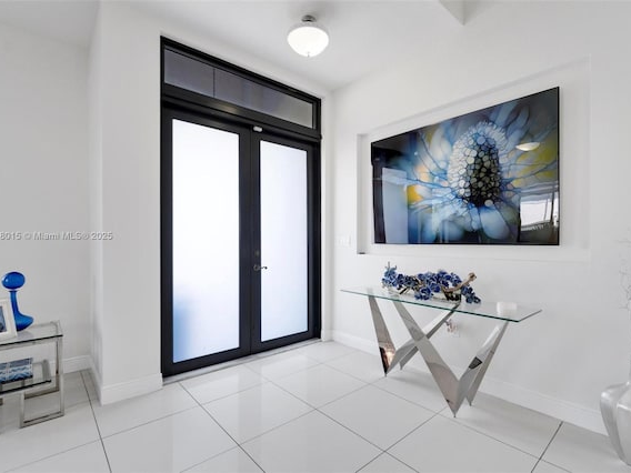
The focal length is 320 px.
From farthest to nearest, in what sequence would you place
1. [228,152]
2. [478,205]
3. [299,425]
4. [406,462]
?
1. [228,152]
2. [478,205]
3. [299,425]
4. [406,462]

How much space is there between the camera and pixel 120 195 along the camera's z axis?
2.56 metres

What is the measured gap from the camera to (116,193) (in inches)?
100

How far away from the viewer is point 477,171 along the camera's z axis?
2.62m

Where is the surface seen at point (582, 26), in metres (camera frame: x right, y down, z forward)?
(1.80, -1.42, 2.08)

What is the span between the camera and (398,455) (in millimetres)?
1847

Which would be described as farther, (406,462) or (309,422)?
(309,422)

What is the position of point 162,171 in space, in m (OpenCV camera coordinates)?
(-1.35, -0.58, 2.87)

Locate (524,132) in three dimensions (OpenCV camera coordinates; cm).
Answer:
(160, -79, 236)

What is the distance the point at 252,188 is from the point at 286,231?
2.11 feet

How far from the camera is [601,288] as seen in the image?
200 centimetres

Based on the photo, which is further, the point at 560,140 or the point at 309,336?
the point at 309,336

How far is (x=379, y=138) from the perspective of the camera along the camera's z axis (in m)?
3.52

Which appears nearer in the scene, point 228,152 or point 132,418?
point 132,418

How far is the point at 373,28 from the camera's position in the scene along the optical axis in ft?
9.11

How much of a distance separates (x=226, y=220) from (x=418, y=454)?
99.2 inches

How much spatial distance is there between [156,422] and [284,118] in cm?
308

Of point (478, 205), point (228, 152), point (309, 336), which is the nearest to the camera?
point (478, 205)

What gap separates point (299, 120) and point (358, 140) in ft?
2.46

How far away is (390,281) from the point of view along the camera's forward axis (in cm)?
279

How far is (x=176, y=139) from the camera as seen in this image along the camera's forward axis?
9.73 ft

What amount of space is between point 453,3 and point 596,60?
3.93ft

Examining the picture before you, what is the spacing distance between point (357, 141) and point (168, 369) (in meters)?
3.03
